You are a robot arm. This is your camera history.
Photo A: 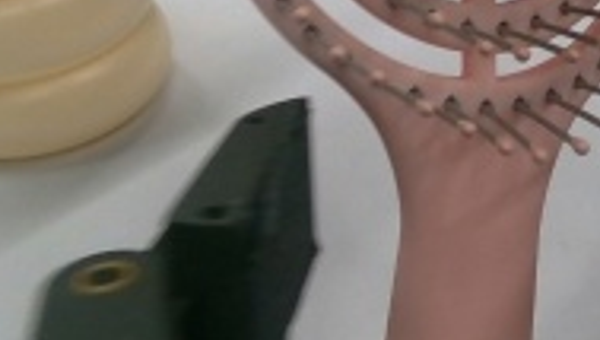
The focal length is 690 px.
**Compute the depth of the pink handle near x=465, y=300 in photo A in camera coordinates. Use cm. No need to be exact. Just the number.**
11

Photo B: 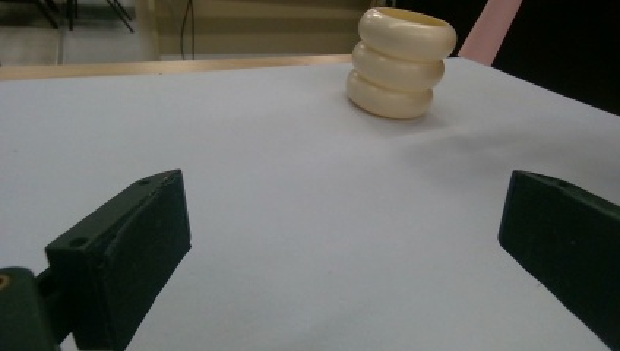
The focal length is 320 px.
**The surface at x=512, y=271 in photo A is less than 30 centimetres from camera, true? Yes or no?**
Yes.

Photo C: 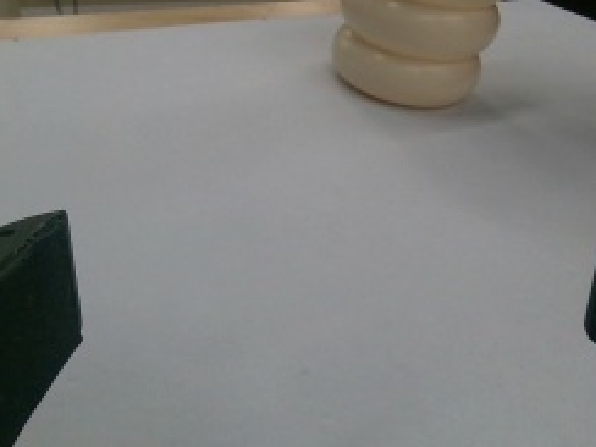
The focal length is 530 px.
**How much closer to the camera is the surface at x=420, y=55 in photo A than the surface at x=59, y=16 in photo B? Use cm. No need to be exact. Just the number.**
245

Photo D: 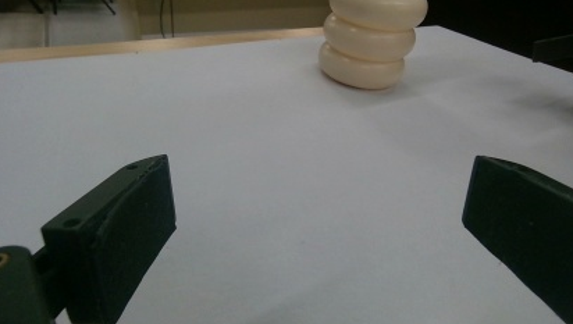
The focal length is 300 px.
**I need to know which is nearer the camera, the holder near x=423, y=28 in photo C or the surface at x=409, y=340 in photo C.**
surface at x=409, y=340 in photo C

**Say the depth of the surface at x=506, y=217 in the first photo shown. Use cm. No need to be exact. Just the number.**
11

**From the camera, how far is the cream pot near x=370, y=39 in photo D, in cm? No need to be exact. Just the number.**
31

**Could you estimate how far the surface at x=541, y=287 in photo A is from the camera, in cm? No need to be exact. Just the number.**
21

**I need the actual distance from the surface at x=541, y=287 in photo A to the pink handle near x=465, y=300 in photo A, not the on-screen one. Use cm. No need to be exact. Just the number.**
11

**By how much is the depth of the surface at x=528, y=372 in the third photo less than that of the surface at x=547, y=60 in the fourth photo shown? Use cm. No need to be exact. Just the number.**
17

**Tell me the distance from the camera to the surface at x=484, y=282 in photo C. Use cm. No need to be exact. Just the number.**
23

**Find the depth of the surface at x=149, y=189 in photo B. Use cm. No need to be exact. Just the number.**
8

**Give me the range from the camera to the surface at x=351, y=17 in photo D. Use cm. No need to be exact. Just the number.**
30

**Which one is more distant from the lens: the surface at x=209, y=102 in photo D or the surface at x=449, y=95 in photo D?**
surface at x=449, y=95 in photo D

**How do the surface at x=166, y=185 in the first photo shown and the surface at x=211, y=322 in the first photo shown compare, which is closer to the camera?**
surface at x=211, y=322 in the first photo shown

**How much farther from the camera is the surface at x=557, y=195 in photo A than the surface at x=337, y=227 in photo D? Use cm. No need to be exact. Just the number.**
5

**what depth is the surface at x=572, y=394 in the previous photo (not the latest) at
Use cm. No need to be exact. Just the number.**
19

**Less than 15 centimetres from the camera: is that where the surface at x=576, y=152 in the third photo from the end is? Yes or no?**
No.

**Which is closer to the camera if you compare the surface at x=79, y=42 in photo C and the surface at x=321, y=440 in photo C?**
surface at x=321, y=440 in photo C

